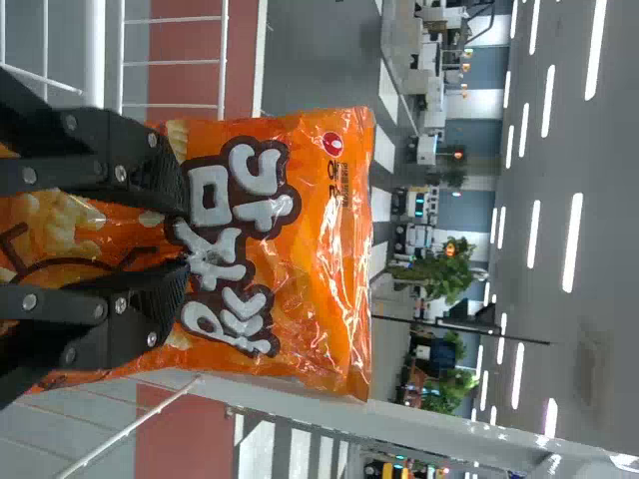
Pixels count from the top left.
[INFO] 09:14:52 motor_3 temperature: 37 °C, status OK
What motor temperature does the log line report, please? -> 37 °C
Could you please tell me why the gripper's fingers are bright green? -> They're actually black, not green.
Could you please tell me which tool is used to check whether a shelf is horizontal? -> A spirit level
how far is the spot at (599, 196) from the spot at (574, 181) in real life
Answer in metres. Just the number. -> 0.828
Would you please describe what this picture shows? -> A black two-fingered gripper holds a shiny snack bag with Korean lettering near a white wire rack, in a large indoor room seen sideways.
Can you estimate how far the spot at (140, 327) is from the spot at (164, 193)? Answer in metres. Just the number. -> 0.054
The spot at (574, 181) is how far from the camera? Answer in metres. Just the number. -> 4.839
Give me the direct distance from the orange bag located at (319, 259) to the spot at (401, 192). Answer in metres. Just the number. -> 7.937
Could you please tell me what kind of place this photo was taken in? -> It looks like a large indoor space with rows of ceiling lights, equipment and some green plants.
